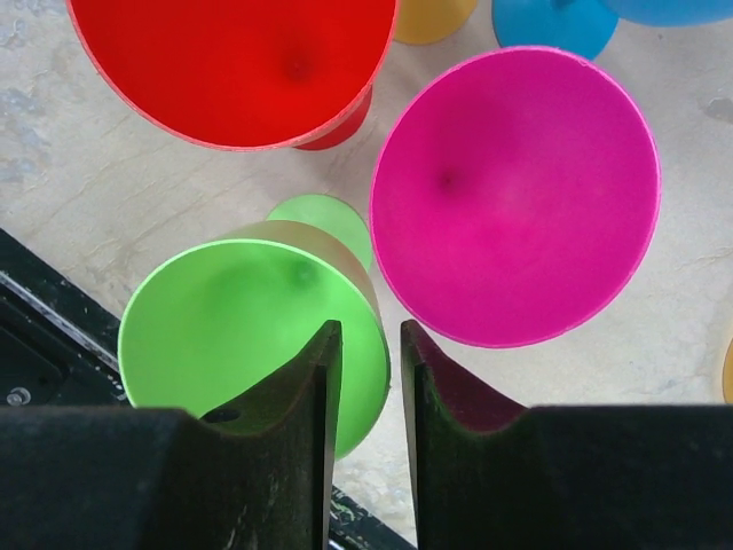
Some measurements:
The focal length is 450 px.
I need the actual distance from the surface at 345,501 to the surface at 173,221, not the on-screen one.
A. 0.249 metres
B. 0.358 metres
A
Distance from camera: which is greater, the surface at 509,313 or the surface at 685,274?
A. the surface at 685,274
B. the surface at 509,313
A
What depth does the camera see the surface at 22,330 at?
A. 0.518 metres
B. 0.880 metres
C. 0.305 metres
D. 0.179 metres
C
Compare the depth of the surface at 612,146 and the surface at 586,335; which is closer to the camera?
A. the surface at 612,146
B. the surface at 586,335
A
